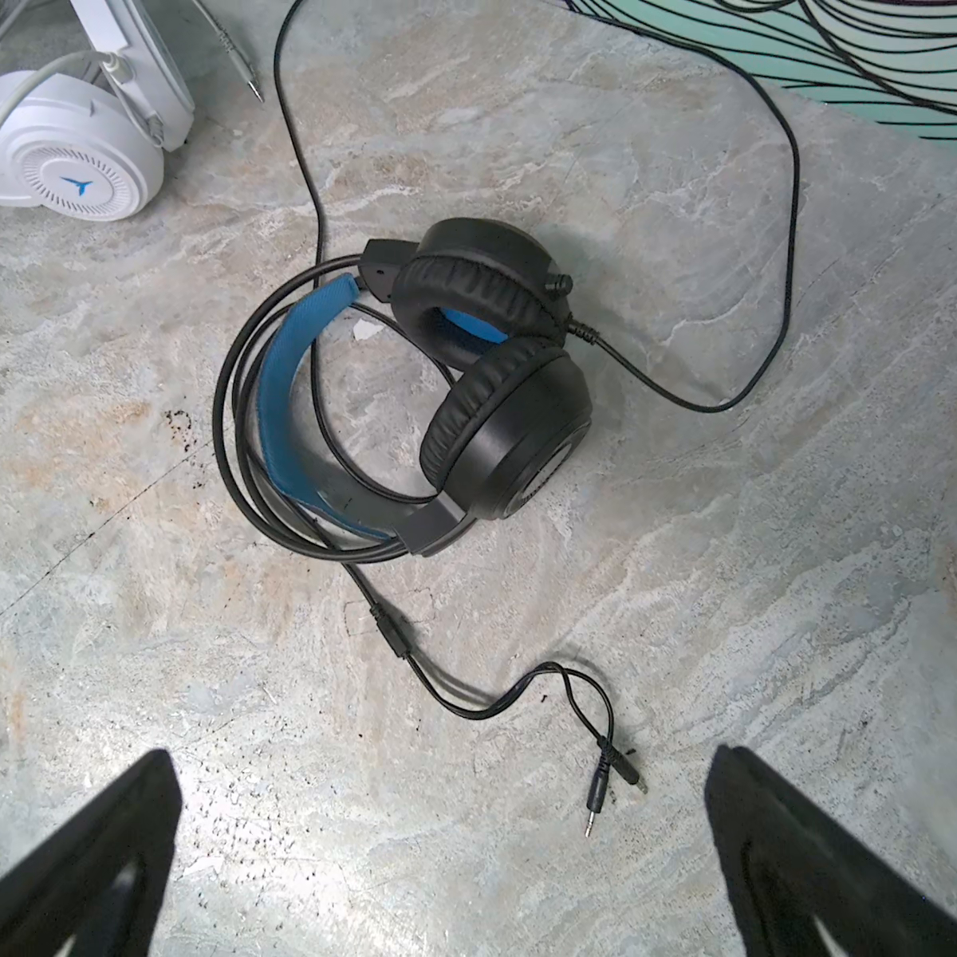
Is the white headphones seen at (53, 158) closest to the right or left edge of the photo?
left
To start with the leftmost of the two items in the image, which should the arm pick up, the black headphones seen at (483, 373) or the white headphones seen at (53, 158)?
the white headphones
